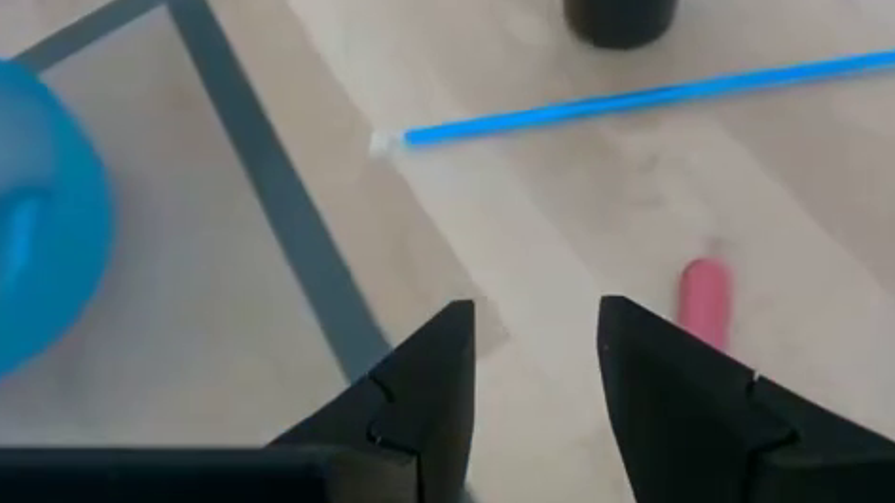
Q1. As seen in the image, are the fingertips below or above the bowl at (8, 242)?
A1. below

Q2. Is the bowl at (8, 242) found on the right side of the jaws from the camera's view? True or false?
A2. false

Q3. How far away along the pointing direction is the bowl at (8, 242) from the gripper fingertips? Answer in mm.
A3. 212

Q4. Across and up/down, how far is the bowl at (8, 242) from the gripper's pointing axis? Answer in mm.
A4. left: 268 / down: 75

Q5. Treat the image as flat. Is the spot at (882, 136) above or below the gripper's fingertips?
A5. above

